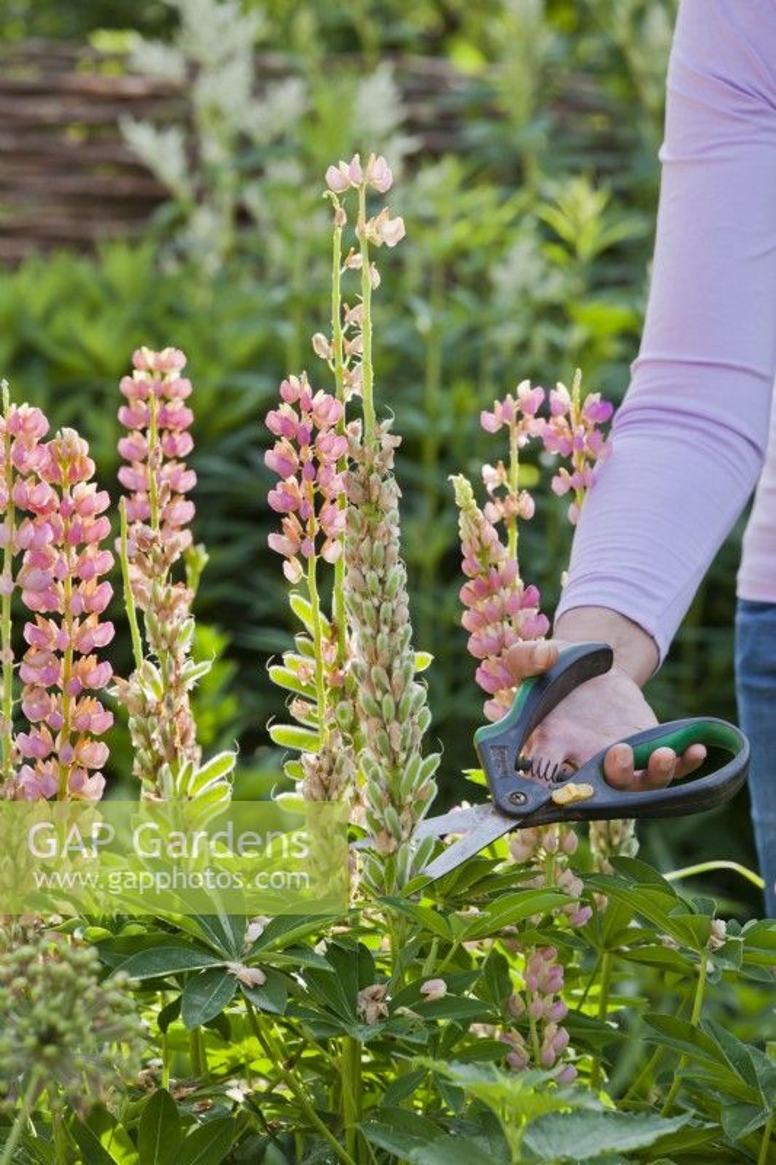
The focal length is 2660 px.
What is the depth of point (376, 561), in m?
1.603
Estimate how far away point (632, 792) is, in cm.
164.7
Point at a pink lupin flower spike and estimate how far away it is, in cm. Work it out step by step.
Pixel: (64, 626)
Opposite edges: (61, 798), (67, 428)
Size in the image = √((67 - 61)² + (798 - 428)²) = 370 px
Physical size ≈ 23.1 cm
Distance = focal length · physical size / size in the image = 2660 · 23.1 / 370 = 166.1 cm
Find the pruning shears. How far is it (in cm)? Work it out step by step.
Pixel: (578, 787)
Opposite edges: (421, 822), (741, 734)
Size in the image = √((741 - 421)² + (822 - 734)²) = 332 px
Physical size ≈ 20.8 cm
Distance = focal length · physical size / size in the image = 2660 · 20.8 / 332 = 166.7 cm
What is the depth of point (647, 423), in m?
1.895
